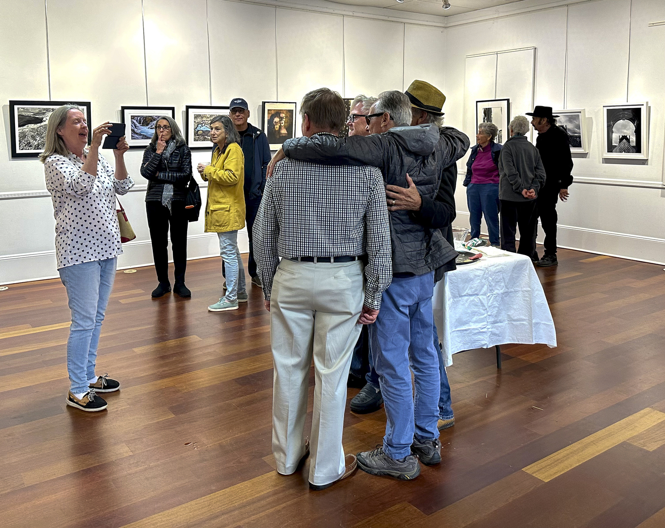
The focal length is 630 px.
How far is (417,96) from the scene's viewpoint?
10.6 ft

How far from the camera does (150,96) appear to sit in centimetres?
830

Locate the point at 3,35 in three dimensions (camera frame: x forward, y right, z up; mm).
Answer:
(7145, -3753, 2606)

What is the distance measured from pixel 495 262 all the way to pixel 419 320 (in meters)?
1.39

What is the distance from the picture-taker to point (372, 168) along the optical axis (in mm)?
2869

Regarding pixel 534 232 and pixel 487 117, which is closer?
pixel 534 232

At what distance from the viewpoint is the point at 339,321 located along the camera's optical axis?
2900mm

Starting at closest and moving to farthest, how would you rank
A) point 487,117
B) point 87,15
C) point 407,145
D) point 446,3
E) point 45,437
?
point 407,145 → point 45,437 → point 87,15 → point 446,3 → point 487,117

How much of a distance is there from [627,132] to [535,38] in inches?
87.7

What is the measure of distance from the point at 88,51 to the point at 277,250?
19.9 feet

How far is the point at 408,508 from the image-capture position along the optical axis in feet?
9.79

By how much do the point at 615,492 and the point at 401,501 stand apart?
3.49 ft

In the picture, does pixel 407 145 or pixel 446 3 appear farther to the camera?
pixel 446 3

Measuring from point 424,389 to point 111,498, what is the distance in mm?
1657

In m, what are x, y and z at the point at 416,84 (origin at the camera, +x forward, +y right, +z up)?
(3.25, 0.44, 0.93)

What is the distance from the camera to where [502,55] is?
10.3 meters

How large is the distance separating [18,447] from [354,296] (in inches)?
87.3

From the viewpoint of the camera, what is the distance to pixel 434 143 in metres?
2.96

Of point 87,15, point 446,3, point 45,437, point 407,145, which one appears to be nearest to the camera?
point 407,145

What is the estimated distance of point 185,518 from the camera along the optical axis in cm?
289

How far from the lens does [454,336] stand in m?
4.23

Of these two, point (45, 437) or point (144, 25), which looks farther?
point (144, 25)

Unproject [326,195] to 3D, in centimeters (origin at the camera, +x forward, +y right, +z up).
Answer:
(279, -3, 30)
